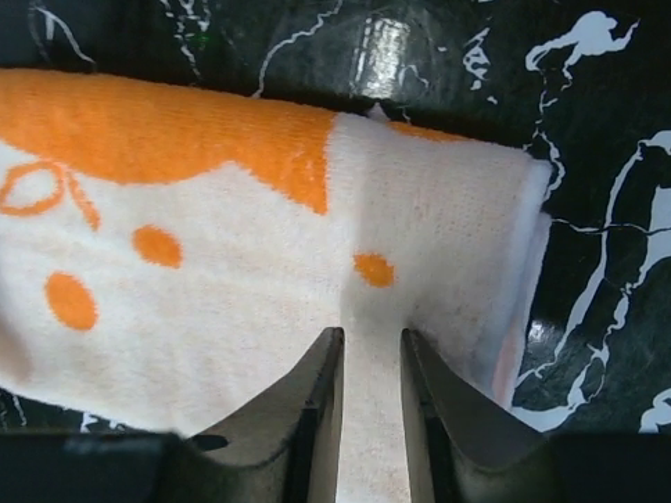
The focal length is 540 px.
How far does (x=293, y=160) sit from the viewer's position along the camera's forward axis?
0.143 meters

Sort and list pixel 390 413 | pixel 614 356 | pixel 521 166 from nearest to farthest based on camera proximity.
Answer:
pixel 521 166, pixel 614 356, pixel 390 413

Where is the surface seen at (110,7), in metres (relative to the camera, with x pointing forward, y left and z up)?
(0.175, 0.069, 0.075)

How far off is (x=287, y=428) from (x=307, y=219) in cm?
7.6

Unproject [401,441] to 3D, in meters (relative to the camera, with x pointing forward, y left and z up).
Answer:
(0.166, -0.020, -0.059)

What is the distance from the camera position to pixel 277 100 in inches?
6.32

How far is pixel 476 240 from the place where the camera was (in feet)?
0.431

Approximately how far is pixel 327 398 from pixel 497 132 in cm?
7.8

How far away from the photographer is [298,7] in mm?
148

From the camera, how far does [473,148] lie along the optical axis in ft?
0.417

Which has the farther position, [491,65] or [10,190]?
[10,190]

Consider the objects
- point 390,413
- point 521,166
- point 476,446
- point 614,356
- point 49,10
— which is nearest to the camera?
point 476,446

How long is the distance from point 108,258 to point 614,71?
0.540 ft

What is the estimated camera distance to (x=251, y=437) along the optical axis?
0.255ft

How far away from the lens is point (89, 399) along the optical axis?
0.718 feet

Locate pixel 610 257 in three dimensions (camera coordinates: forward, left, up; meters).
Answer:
(0.134, -0.071, -0.001)

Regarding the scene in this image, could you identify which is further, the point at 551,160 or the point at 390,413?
the point at 390,413

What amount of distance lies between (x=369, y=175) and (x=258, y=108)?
0.035 metres

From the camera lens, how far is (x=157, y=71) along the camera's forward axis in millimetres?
175

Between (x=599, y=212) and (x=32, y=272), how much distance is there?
0.200m

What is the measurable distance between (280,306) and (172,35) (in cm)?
8.8

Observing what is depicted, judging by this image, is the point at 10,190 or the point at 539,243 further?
the point at 10,190

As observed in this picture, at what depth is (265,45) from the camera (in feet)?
0.512
